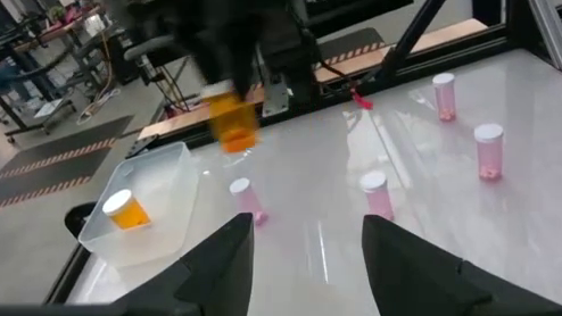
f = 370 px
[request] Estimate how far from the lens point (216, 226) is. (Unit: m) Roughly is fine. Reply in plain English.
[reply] Point (216, 226) is at a depth of 0.50 m.
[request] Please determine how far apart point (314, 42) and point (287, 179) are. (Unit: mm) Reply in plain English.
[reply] The straight-line distance between point (314, 42) and point (287, 179) is 249 mm.
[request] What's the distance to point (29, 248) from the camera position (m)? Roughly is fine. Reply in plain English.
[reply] Along the camera's viewing axis, point (29, 248) is 2.25 m out.
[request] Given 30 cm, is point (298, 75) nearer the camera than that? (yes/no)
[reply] No
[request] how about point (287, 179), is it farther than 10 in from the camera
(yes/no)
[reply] Yes
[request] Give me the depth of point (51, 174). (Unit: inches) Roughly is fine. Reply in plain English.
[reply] The camera is separated from point (51, 174) by 118 in.
